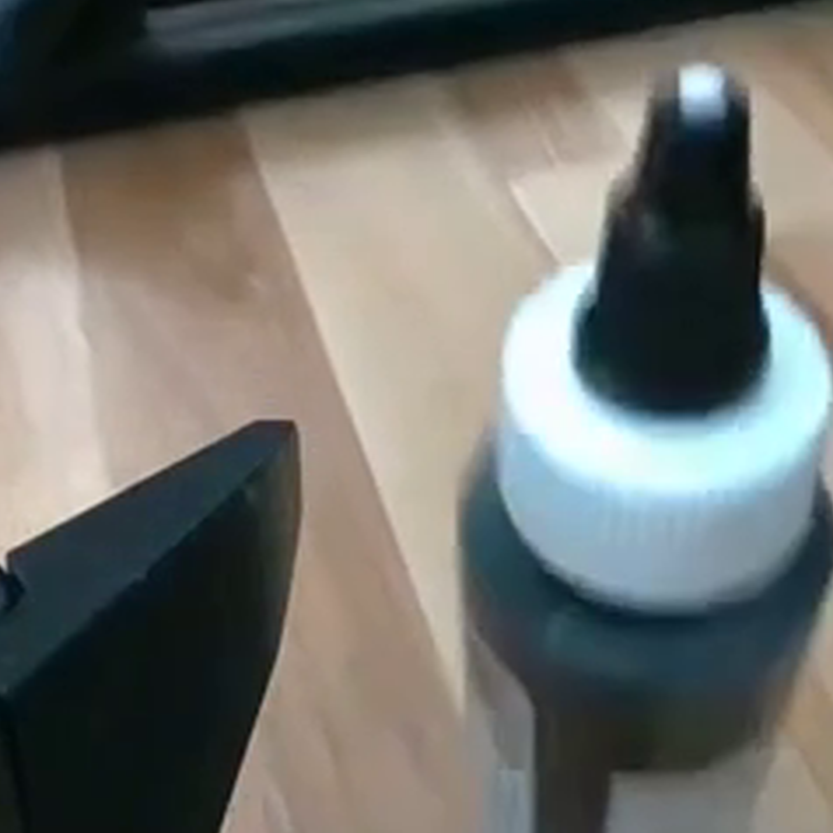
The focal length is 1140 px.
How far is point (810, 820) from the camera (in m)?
0.15
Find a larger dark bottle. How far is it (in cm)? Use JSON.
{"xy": [645, 505], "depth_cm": 8.0}
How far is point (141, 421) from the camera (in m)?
0.22
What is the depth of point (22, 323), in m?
0.24
